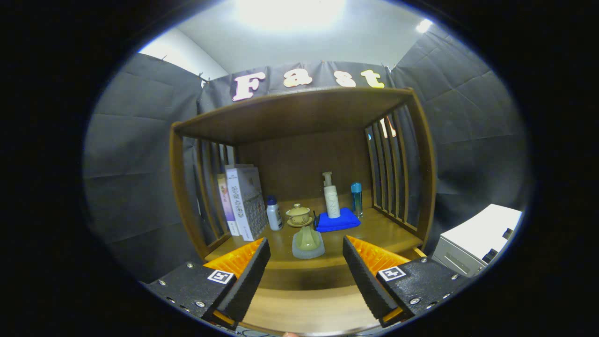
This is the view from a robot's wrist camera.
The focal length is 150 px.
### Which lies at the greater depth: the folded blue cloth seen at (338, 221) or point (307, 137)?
point (307, 137)

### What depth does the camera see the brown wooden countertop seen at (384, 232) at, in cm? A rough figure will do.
36 cm

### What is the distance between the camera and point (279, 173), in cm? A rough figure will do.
60 cm

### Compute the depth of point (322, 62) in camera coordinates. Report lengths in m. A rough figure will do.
1.06 m

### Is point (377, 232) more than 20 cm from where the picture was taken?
yes

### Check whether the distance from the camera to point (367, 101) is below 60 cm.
yes

